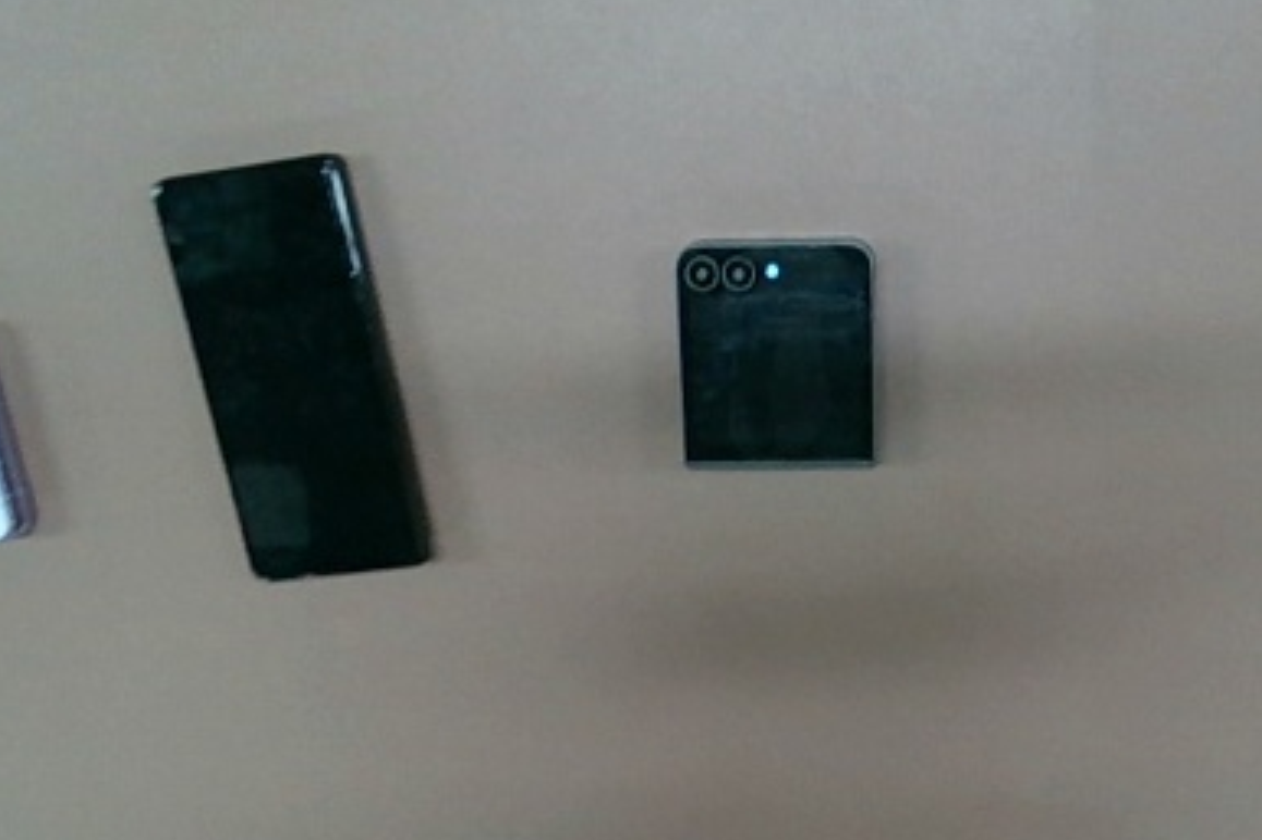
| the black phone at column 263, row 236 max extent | 0.153 m |
